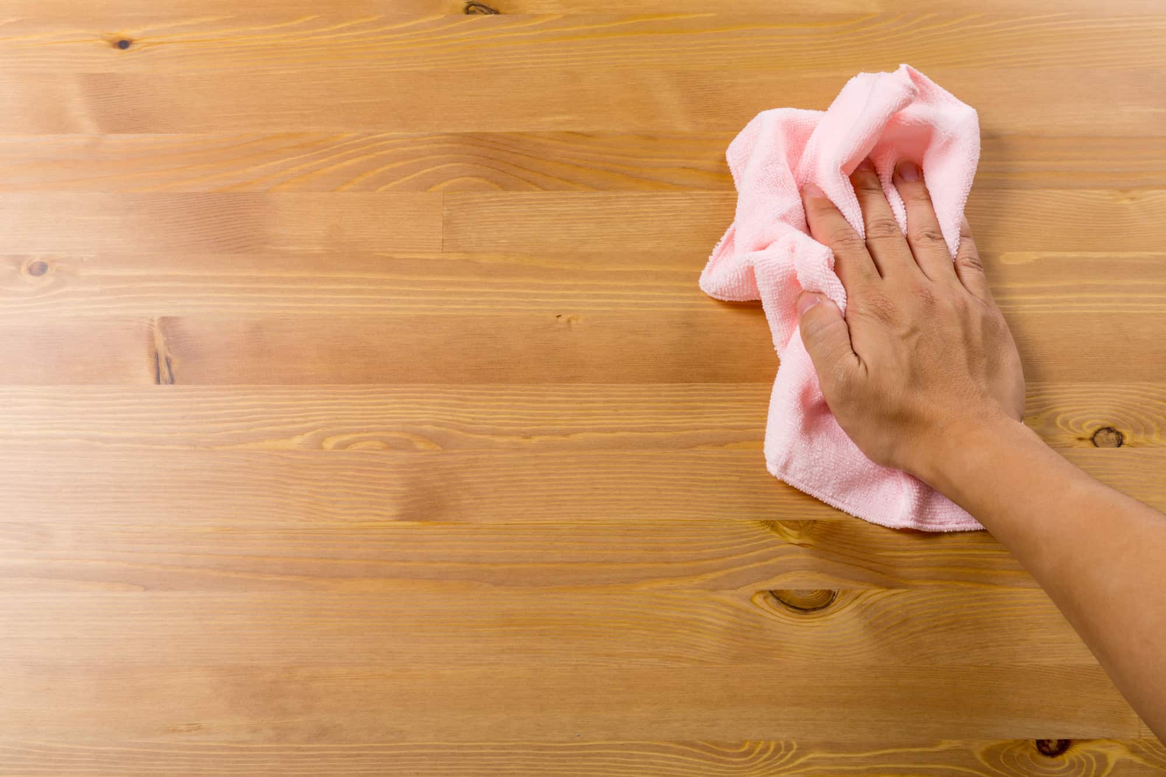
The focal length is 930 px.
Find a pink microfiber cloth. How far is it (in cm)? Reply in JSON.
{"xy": [809, 265], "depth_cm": 53.9}
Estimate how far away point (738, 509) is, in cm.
56.1
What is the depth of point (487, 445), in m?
0.566
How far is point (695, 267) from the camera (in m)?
0.588
